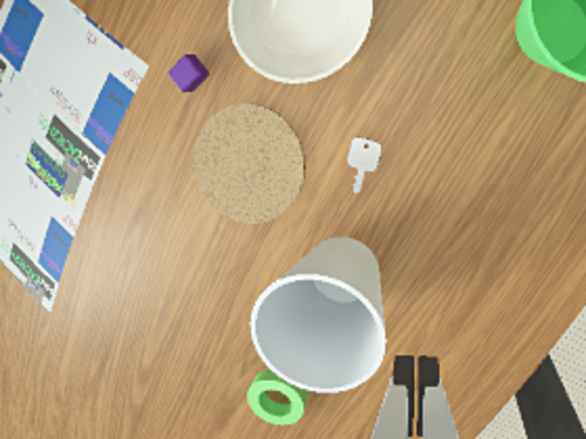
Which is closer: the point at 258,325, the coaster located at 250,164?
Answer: the point at 258,325
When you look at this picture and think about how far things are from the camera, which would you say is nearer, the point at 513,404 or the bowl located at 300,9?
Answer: the bowl located at 300,9
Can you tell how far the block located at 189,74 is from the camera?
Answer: ~13.6 inches
